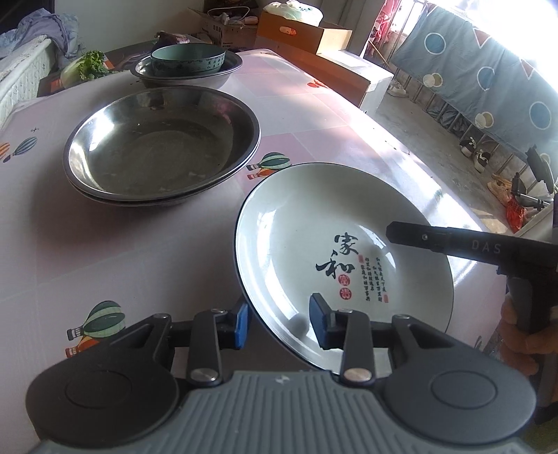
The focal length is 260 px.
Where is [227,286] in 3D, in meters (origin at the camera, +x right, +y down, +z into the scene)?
(-0.038, 0.034, 0.180)

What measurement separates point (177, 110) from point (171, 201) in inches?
5.93

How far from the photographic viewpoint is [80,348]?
4.99 inches

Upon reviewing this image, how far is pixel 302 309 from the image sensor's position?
16.7 centimetres

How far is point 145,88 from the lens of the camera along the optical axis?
0.316 meters

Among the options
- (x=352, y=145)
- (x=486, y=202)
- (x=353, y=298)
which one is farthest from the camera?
(x=486, y=202)

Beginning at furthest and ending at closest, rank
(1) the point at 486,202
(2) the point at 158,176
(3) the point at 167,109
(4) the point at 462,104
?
(4) the point at 462,104, (1) the point at 486,202, (3) the point at 167,109, (2) the point at 158,176

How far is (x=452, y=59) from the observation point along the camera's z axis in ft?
4.673

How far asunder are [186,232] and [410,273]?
185 millimetres

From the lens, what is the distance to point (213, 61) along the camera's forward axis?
28.9 centimetres

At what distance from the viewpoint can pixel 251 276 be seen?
0.509 ft

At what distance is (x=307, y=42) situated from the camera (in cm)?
79.4

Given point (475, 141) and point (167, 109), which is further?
point (475, 141)

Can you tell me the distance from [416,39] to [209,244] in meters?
2.589

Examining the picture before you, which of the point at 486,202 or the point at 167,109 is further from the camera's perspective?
the point at 486,202

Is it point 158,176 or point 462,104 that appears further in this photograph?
point 462,104

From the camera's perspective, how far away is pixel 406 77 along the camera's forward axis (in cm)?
192.5

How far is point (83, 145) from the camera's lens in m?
0.189

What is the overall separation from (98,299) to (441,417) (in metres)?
0.199

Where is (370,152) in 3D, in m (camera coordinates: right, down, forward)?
(0.120, -0.116, 0.321)

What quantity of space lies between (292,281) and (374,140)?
0.890ft

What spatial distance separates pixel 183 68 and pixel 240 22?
4.450 feet

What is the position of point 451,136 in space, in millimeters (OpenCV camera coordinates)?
(1511, -906, 1806)
